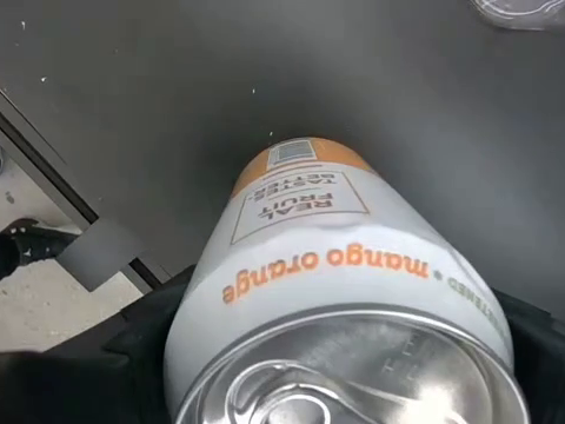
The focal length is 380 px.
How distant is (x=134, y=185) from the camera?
0.571ft

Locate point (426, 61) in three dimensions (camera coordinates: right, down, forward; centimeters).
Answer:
(5.8, -6.0, 15.2)

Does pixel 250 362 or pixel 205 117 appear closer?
pixel 250 362

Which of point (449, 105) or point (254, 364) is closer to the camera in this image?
point (254, 364)

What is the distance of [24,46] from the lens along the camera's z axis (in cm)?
15.6

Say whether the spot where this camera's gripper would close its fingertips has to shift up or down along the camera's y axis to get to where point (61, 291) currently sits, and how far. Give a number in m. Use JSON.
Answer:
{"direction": "down", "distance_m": 0.214}

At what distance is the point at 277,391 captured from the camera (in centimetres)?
6.7

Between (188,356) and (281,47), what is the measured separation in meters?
0.127

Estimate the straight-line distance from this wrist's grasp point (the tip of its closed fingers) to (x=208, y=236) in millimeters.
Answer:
85

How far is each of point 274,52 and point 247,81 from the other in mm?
16

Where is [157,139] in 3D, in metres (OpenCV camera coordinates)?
(-0.054, -0.031, 0.166)

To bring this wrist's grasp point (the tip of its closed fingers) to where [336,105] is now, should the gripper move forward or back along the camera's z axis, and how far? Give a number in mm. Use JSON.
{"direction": "forward", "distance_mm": 50}

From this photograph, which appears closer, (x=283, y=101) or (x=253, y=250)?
(x=253, y=250)

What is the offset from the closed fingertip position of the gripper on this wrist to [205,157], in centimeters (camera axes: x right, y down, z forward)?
(-4.6, -4.3, 5.9)

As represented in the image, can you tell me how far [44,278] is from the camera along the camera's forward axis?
1.111m

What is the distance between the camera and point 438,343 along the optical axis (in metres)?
0.062

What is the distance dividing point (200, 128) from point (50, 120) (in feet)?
0.215

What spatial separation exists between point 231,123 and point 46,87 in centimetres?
7.9

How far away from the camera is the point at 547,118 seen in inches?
6.16

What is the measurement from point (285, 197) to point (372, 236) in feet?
0.079

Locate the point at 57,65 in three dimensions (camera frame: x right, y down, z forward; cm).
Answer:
(-9.3, -6.0, 15.8)

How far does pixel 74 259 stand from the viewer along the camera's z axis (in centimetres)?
18.7

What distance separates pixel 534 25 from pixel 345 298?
0.151m

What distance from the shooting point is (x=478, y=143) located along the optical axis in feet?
0.529

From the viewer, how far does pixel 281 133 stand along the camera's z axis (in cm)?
16.3
